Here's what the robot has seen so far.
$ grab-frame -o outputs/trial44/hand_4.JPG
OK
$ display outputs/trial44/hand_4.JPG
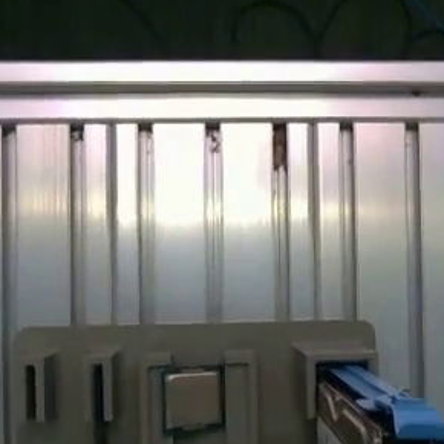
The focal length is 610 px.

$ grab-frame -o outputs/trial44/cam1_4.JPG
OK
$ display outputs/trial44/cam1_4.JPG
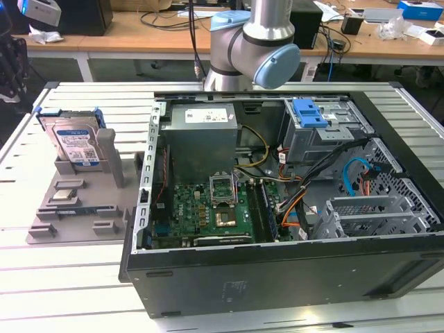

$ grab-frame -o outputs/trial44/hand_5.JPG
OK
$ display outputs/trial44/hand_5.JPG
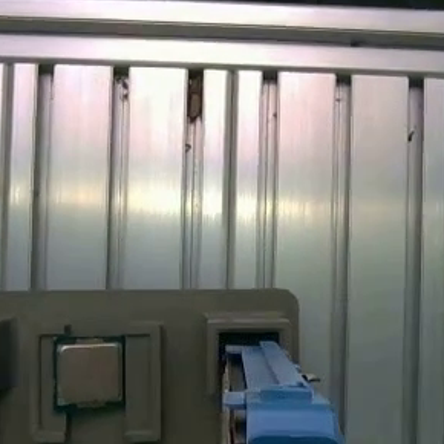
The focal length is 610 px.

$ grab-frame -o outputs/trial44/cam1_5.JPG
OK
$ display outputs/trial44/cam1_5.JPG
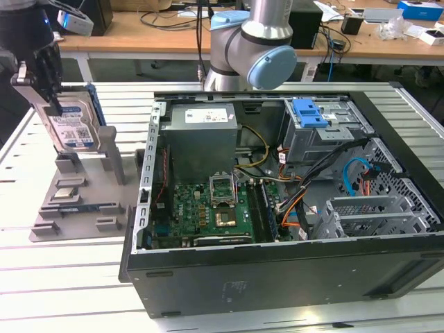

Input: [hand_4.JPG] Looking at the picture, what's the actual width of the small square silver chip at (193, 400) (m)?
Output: 0.031
